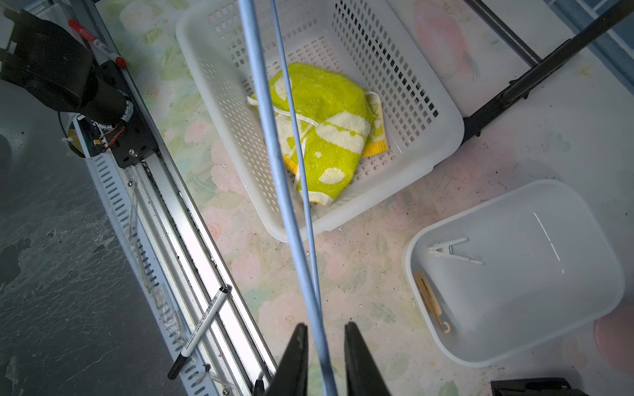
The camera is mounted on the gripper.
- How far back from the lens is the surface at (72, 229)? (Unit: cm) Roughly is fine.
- approximately 38cm
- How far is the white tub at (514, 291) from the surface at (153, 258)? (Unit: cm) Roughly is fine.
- approximately 56cm
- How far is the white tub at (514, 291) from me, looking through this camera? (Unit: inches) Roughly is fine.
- approximately 13in
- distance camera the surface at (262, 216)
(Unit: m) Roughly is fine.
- approximately 0.26m
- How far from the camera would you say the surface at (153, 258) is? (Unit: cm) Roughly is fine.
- approximately 37cm
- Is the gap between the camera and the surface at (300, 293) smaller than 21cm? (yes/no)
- no
